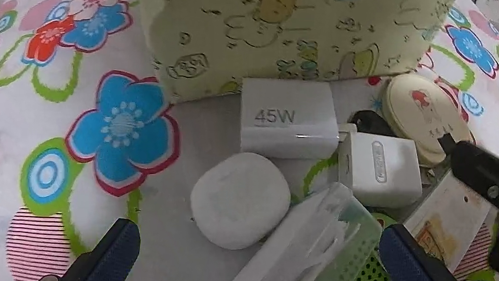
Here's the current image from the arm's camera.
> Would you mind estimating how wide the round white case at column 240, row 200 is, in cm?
5.3 cm
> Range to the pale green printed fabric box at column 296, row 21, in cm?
14.3 cm
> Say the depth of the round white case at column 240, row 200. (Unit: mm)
149 mm
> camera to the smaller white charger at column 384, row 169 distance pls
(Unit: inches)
6.0 in
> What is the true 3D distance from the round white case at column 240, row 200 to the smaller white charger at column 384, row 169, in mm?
82 mm
